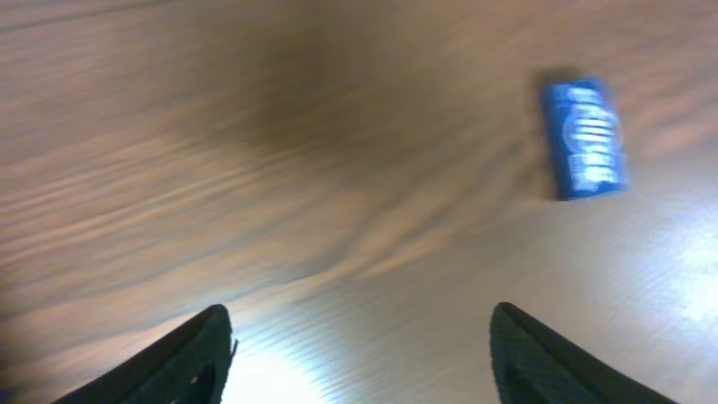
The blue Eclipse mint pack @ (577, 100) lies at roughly 23.1 centimeters from the camera.
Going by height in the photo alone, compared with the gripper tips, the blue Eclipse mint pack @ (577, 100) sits higher.
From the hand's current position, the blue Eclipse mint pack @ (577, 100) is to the right.
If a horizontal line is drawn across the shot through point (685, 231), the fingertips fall below it.
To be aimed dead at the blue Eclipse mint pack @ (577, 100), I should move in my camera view up.
